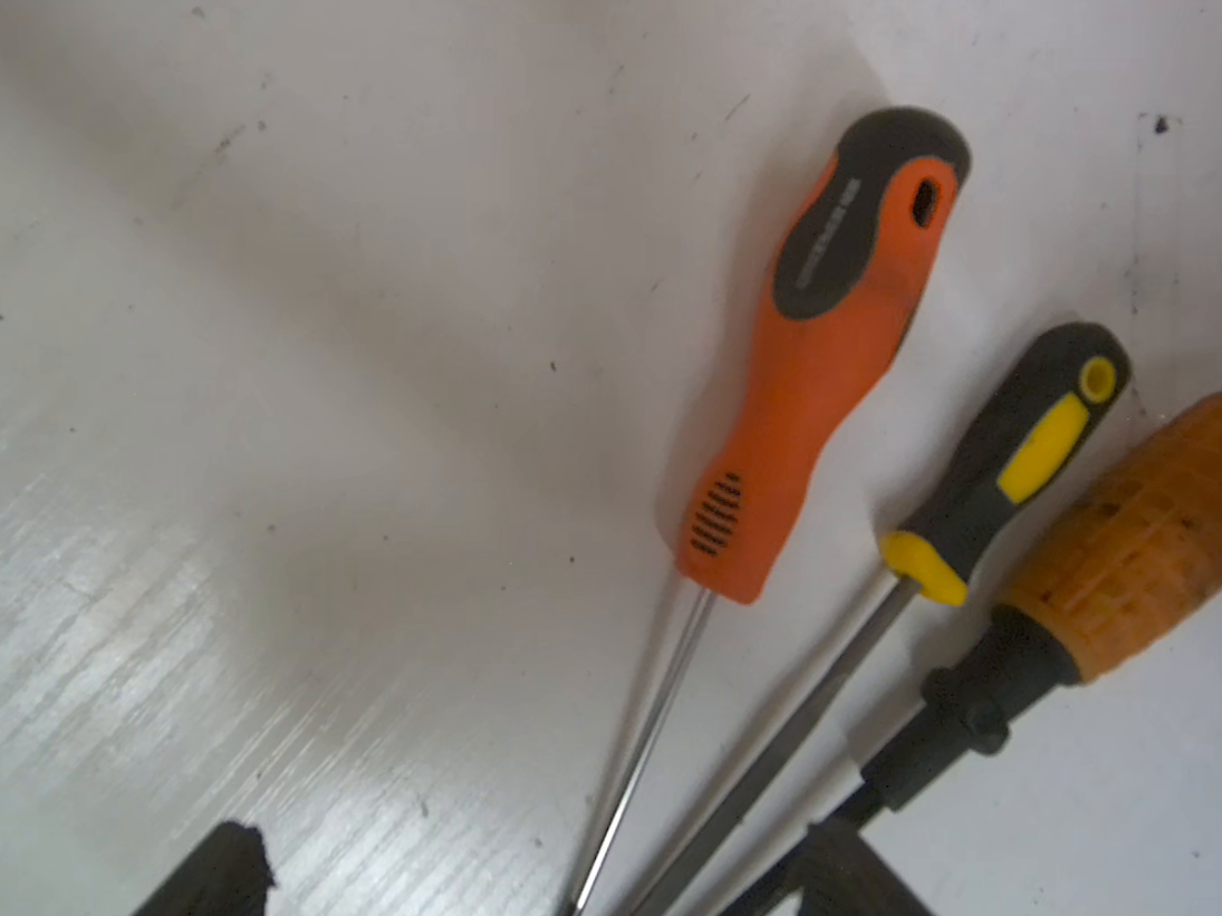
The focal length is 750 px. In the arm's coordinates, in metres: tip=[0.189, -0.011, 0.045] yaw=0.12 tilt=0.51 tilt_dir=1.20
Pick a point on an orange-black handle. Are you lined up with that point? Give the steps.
Orange-black handle: pixel (825, 356)
Going straight down, the gripper lands at: (471, 741)
Error right in the picture ≈ 0.055 m
Error up in the picture ≈ 0.063 m
Picture right, in the arm's axes = (cos(yaw), sin(yaw)) = (cos(0.12), sin(0.12)) = (0.993, 0.120)
Picture up, in the arm's axes = (-sin(yaw), cos(yaw)) = (-0.120, 0.993)
Move = error right · picture right + error up · picture up = 0.055 · (0.993, 0.120) + 0.063 · (-0.120, 0.993) = (0.047, 0.069) m
Goal = tip + move = (0.189, -0.011) + (0.047, 0.069) = (0.236, 0.058) m
Distance to move = √(0.047² + 0.069²) = 0.083 m
Lined up (within 0.02 m)? 0.083 ≥ 0.02, so no
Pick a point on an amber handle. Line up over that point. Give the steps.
Amber handle: pixel (1160, 540)
Going straight down, the gripper lands at: (471, 741)
Error right in the picture ≈ 0.125 m
Error up in the picture ≈ 0.032 m
Picture right, in the arm's axes = (cos(yaw), sin(yaw)) = (cos(0.12), sin(0.12)) = (0.993, 0.120)
Picture up, in the arm's axes = (-sin(yaw), cos(yaw)) = (-0.120, 0.993)
Move = error right · picture right + error up · picture up = 0.125 · (0.993, 0.120) + 0.032 · (-0.120, 0.993) = (0.120, 0.047) m
Goal = tip + move = (0.189, -0.011) + (0.120, 0.047) = (0.309, 0.036) m
Distance to move = √(0.120² + 0.047²) = 0.129 m
Lined up before moving (within 0.02 m)? 0.129 ≥ 0.02, so no
